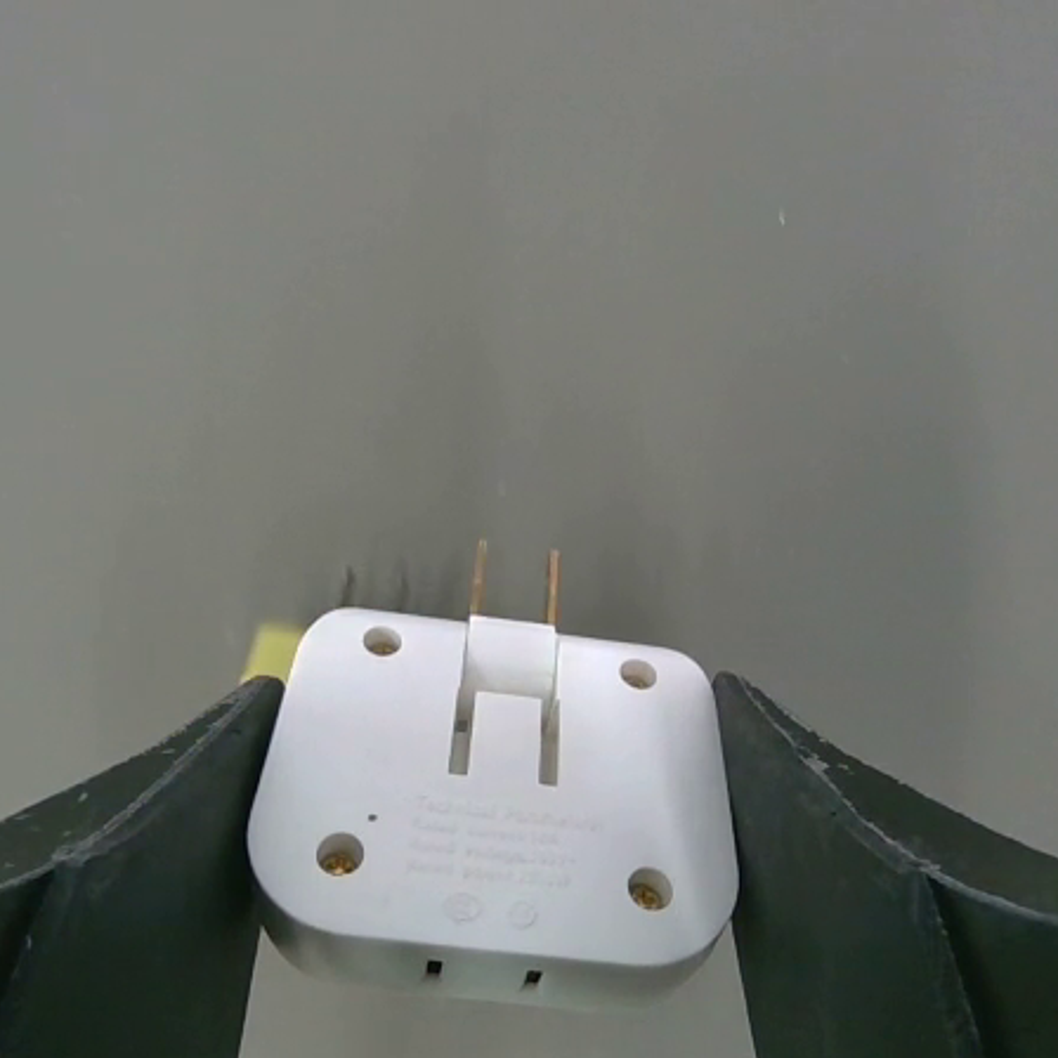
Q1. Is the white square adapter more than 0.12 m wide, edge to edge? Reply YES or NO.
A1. NO

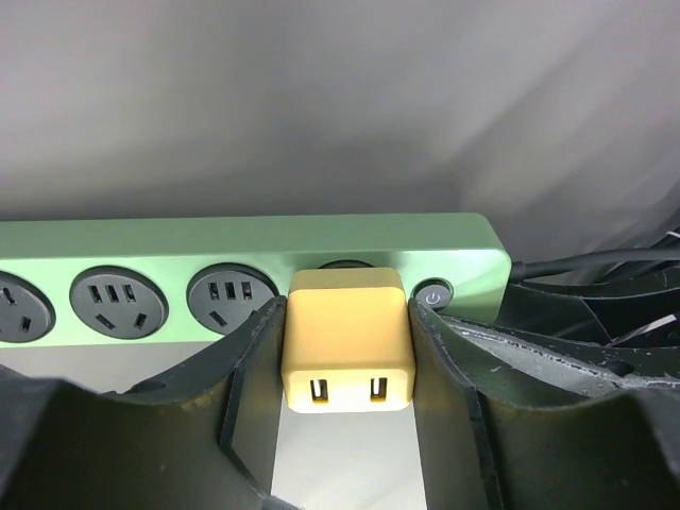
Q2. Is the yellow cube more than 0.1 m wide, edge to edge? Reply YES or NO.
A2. NO

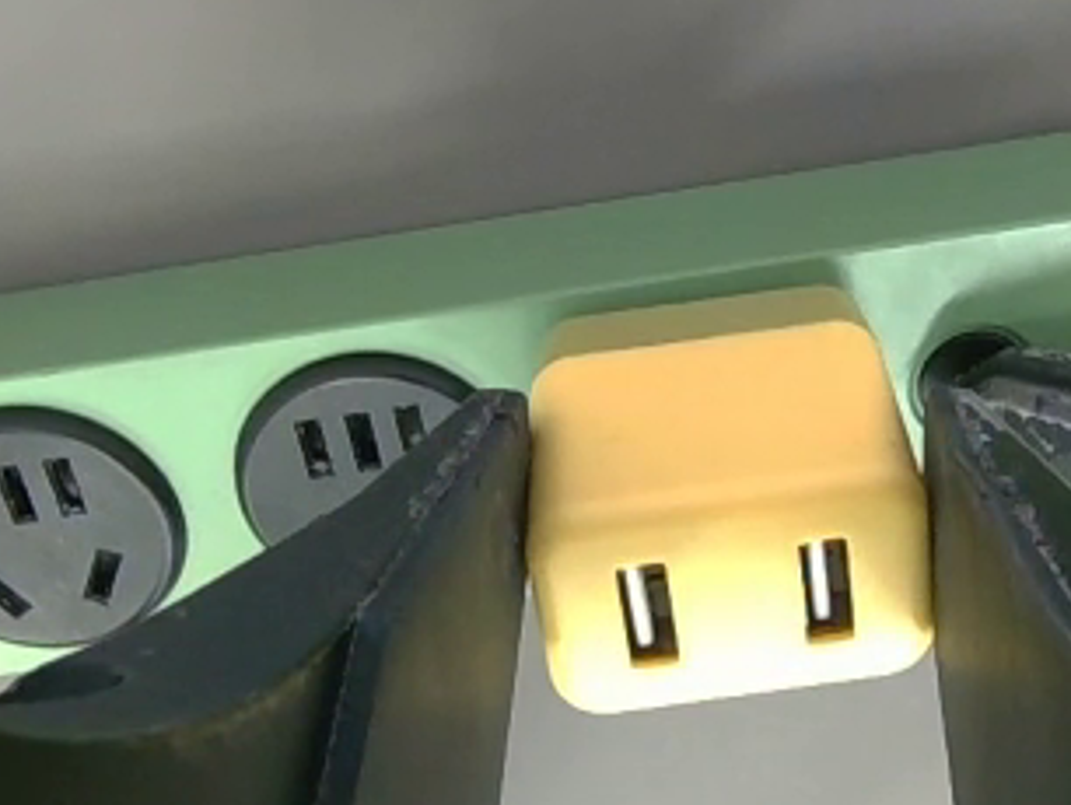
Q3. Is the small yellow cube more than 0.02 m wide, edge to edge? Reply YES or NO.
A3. YES

